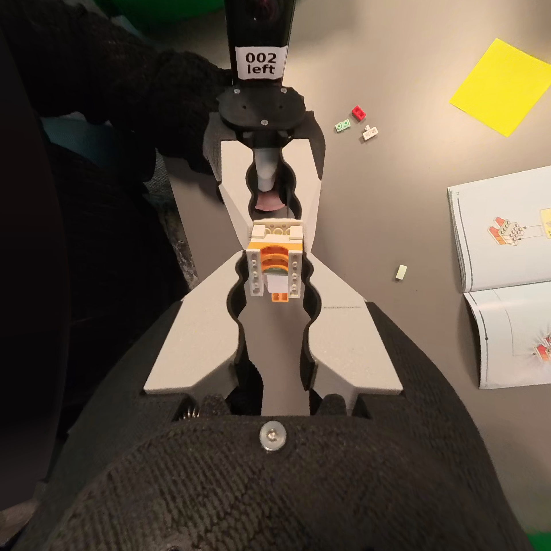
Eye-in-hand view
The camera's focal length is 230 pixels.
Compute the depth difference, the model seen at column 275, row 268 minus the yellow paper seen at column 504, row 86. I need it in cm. -11.3
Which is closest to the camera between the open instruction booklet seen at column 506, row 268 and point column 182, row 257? open instruction booklet seen at column 506, row 268
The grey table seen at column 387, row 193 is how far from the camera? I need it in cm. 28.5
